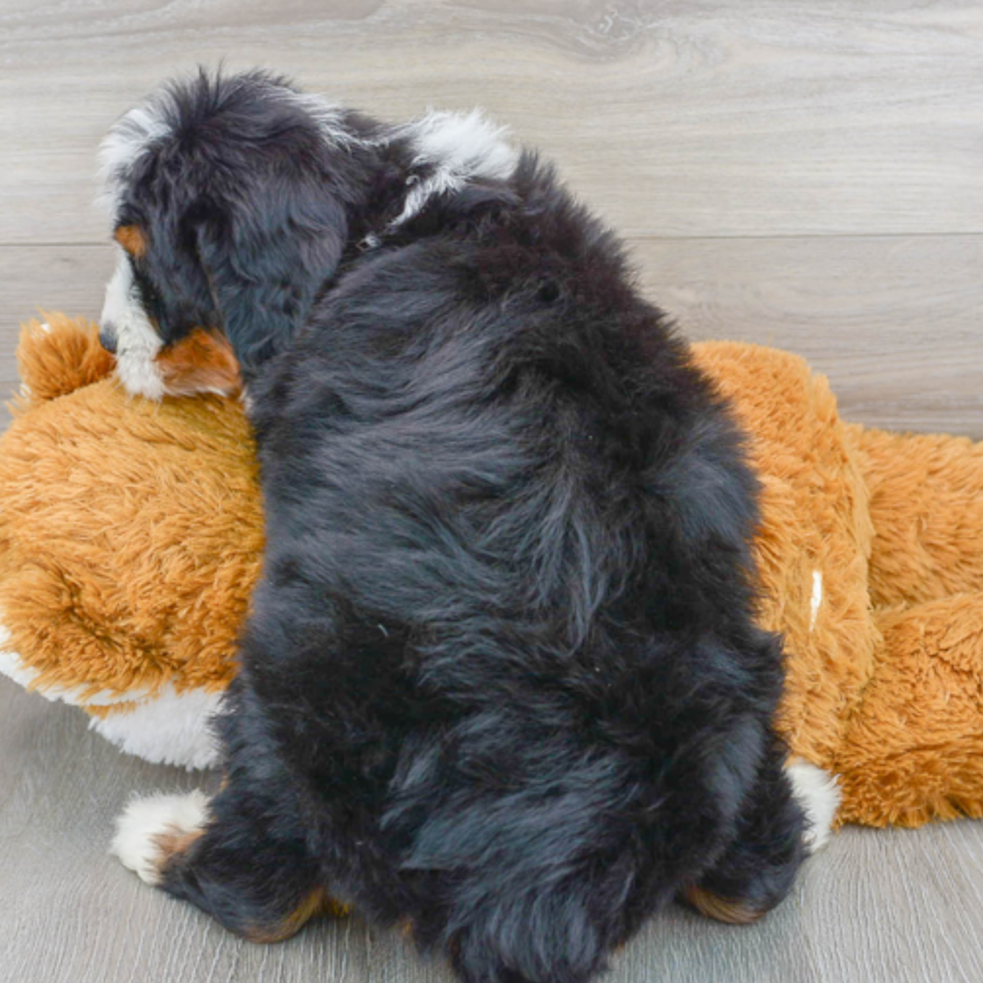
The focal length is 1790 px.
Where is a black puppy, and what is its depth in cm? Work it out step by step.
Pixel: (454, 544)
Endpoints: (282, 83), (602, 966)
Size in the image = sqrt((602 - 282)^2 + (966 - 83)^2) = 939 px
Real size ≈ 33.7 cm
Distance = focal length * real size / size in the image = 1790 * 33.7 / 939 = 64.2 cm
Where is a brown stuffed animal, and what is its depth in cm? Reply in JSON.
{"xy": [860, 600], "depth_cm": 75.7}
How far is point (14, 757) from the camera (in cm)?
82.8
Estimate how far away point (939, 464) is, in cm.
83.2
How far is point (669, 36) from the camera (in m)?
0.835
